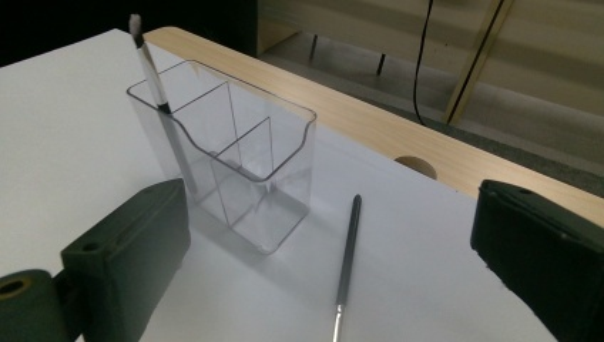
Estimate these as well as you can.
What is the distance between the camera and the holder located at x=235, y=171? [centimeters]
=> 18.5 cm
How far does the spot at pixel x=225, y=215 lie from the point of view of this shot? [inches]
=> 9.5 in
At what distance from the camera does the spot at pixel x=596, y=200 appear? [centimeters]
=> 31.2 cm
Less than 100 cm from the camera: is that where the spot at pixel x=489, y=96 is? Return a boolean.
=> false
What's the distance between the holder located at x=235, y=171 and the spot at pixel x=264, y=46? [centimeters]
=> 184.4 cm
